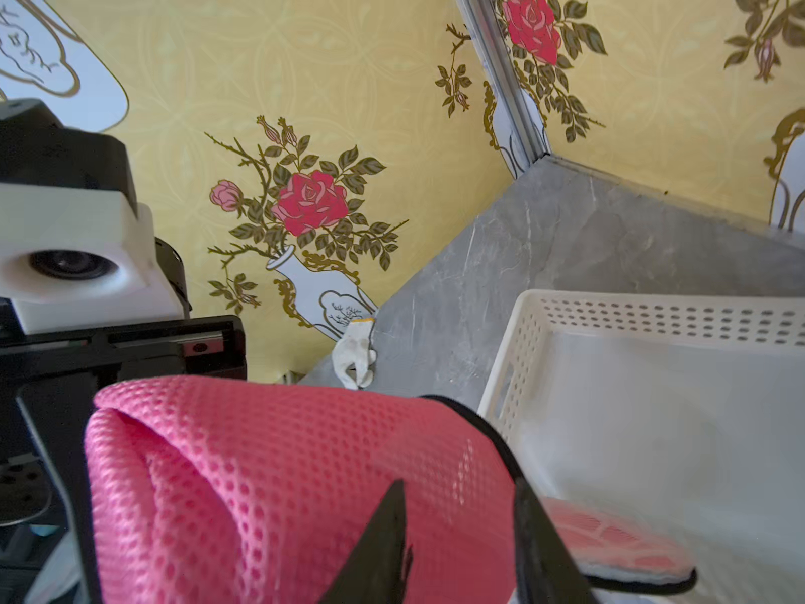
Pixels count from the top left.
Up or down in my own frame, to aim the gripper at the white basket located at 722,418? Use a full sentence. To aim directly at the white basket located at 722,418, the end effector must shift, in its own frame, down.
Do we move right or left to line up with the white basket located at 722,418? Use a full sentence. The white basket located at 722,418 is positioned to the gripper's right.
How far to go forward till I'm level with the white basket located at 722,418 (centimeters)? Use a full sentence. Along the tool axis, the white basket located at 722,418 sits beyond the tool tip by 20.3 cm.
